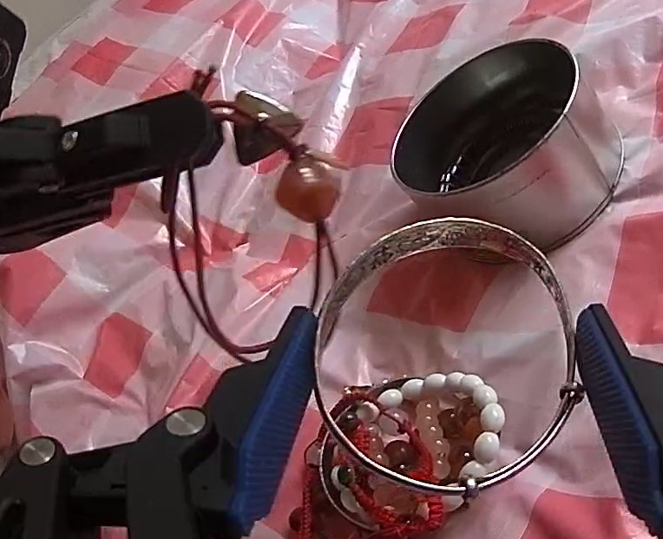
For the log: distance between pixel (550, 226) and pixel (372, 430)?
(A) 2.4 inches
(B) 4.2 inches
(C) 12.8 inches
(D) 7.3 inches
(B) 4.2 inches
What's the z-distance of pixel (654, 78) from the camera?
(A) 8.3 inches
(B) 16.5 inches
(A) 8.3 inches
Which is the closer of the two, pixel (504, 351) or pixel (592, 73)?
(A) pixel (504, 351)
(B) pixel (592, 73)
(A) pixel (504, 351)
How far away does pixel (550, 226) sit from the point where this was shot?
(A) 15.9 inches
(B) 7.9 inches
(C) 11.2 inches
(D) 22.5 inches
(B) 7.9 inches
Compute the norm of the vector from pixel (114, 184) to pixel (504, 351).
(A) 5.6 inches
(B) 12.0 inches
(A) 5.6 inches
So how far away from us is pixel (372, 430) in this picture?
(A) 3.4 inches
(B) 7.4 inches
(B) 7.4 inches
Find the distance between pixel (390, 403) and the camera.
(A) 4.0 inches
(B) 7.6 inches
(B) 7.6 inches
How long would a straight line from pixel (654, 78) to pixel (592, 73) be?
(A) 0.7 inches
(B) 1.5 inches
(B) 1.5 inches
